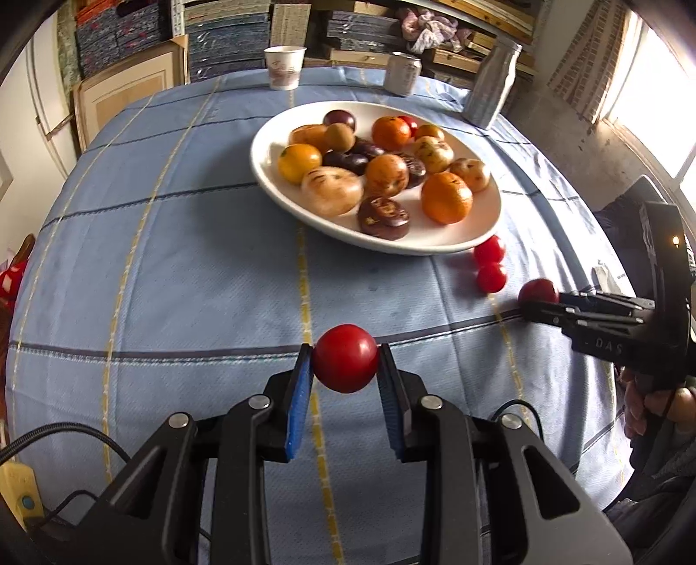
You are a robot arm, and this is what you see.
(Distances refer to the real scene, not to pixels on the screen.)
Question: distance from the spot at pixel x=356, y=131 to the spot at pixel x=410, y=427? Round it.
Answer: They're about 13 in apart.

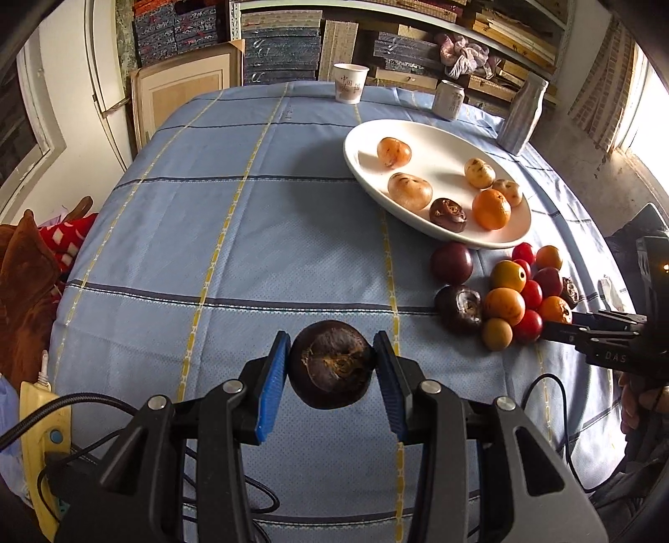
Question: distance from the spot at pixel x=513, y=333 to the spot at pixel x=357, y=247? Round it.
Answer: They're about 7 in apart.

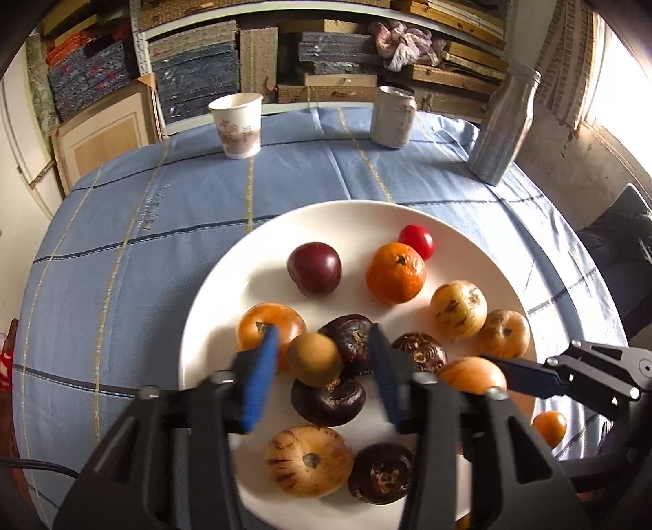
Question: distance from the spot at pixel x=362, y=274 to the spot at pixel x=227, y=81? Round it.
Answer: They're about 45 in apart.

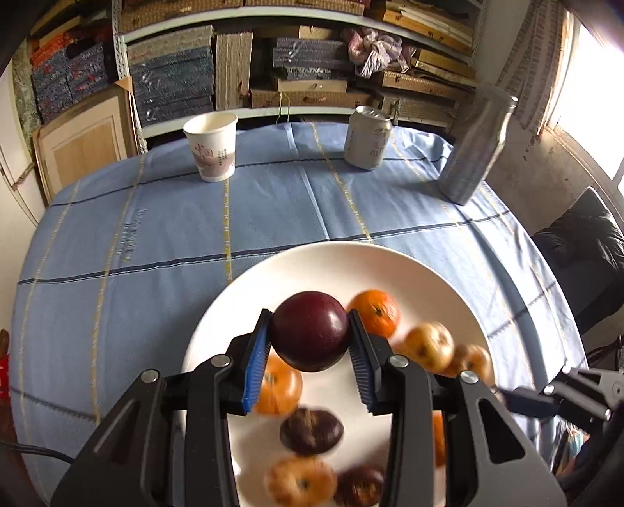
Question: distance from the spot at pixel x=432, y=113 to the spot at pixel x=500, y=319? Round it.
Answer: They're about 54 in apart.

